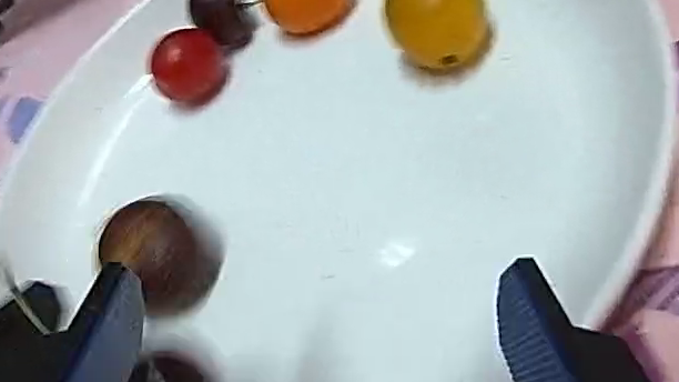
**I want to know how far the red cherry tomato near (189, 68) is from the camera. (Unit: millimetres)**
Measured from the camera, the red cherry tomato near (189, 68) is 278 mm away.

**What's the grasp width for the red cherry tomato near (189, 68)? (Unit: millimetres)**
A grasp on the red cherry tomato near (189, 68) requires a jaw opening of about 31 mm.

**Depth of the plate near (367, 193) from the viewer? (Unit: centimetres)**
The z-distance from the camera to the plate near (367, 193) is 22.1 cm.

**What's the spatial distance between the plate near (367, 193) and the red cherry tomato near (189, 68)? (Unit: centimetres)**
Straight-line distance, the plate near (367, 193) to the red cherry tomato near (189, 68): 10.0 cm.

